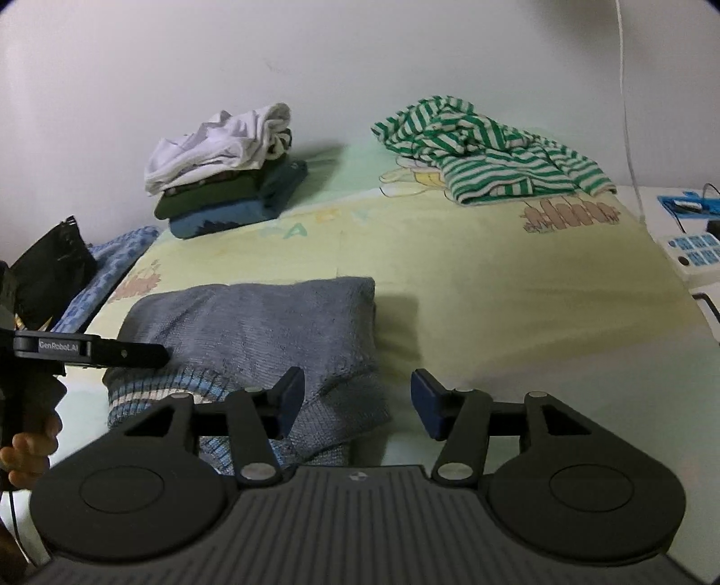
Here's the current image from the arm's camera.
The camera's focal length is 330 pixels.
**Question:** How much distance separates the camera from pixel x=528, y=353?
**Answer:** Approximately 0.214 meters

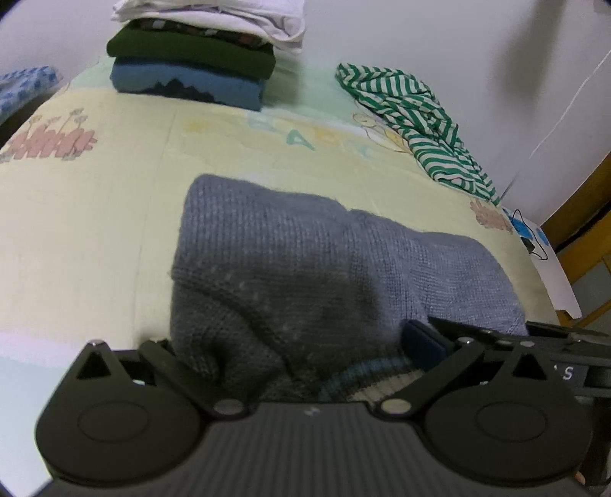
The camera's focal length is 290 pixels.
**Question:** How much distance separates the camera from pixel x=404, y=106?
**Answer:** Approximately 0.429 meters

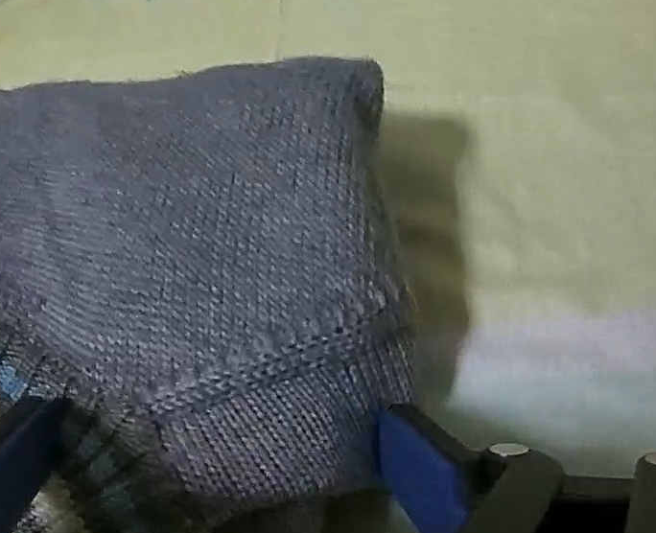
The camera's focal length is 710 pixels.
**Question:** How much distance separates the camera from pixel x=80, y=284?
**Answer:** Approximately 0.158 meters

